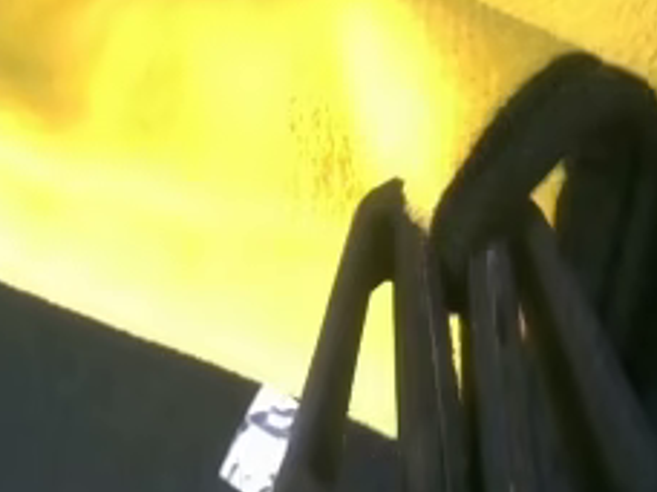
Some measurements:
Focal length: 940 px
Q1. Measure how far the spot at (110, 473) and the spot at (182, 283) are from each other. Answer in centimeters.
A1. 7.1 cm

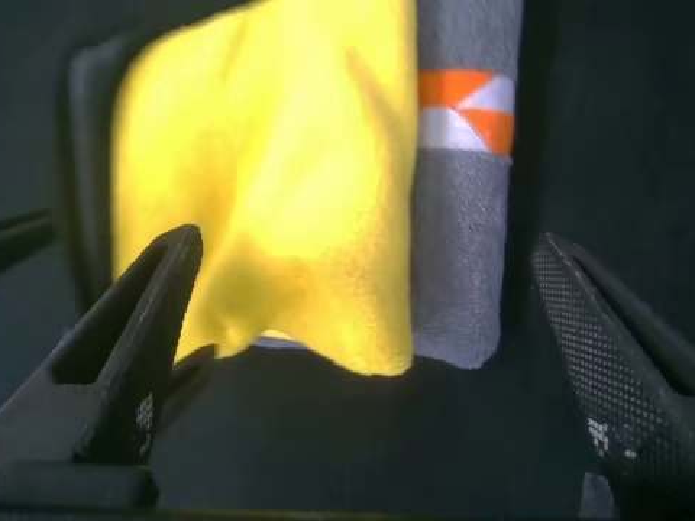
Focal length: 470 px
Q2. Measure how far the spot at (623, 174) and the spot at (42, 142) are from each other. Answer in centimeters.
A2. 35.8 cm

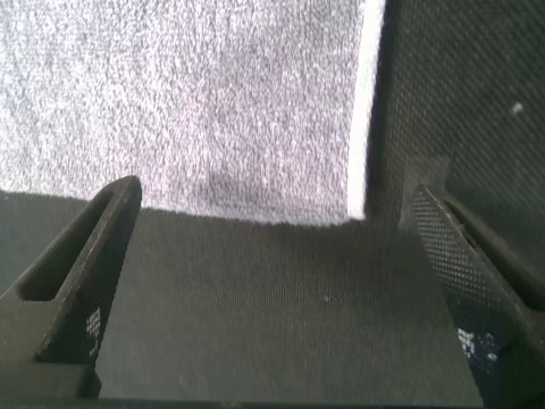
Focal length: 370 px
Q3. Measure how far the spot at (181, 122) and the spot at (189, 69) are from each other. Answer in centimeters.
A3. 2.0 cm

